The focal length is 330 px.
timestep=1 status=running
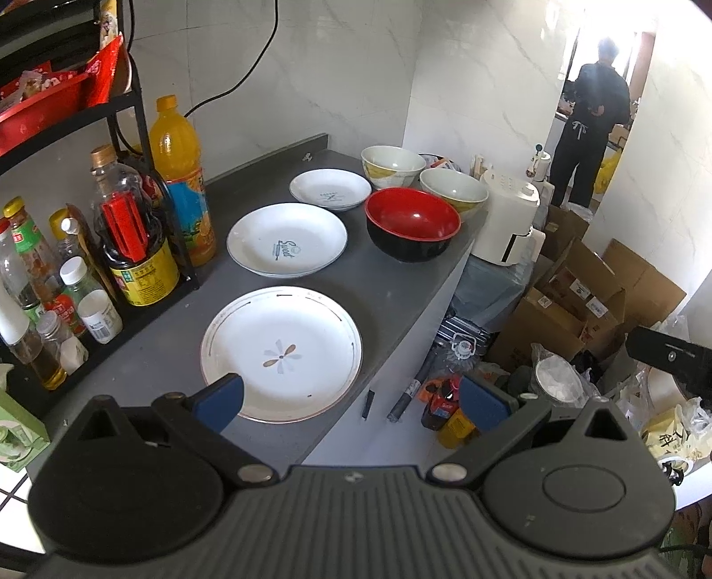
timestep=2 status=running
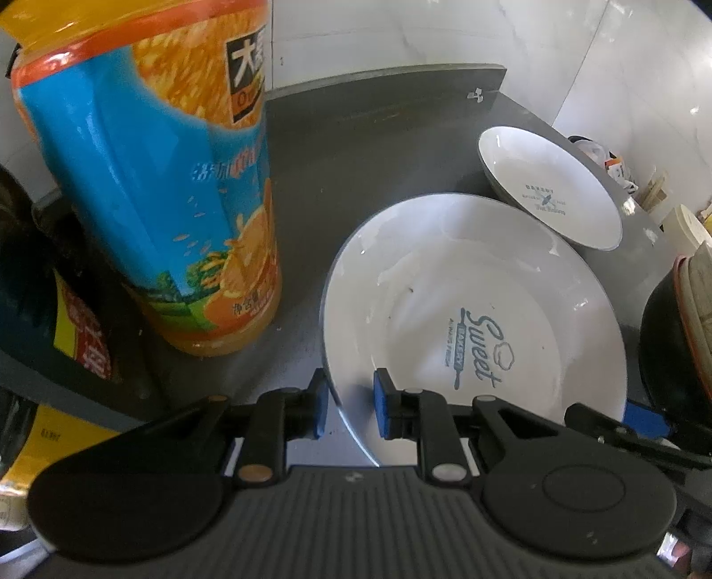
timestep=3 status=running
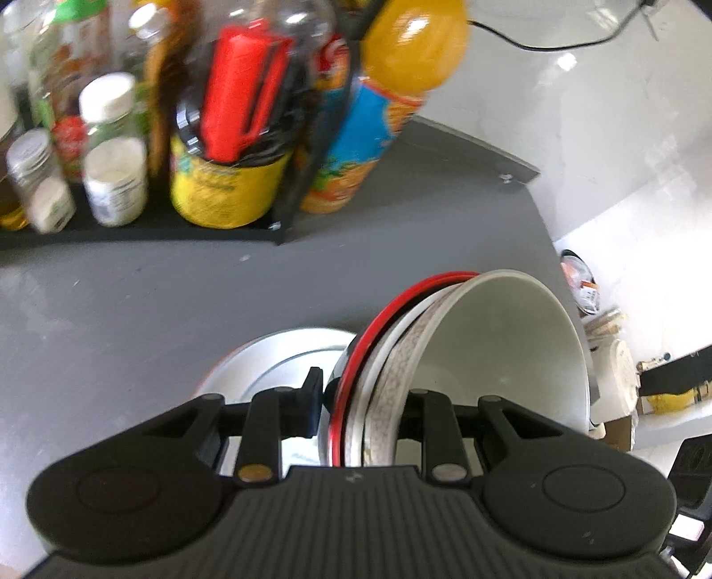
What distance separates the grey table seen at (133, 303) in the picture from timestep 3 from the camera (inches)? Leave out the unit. 9.0
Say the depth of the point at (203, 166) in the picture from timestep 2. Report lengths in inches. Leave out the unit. 3.1
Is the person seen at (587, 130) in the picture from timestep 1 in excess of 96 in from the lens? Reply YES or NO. NO
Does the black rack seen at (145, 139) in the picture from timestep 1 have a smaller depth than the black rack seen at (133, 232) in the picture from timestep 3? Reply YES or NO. NO
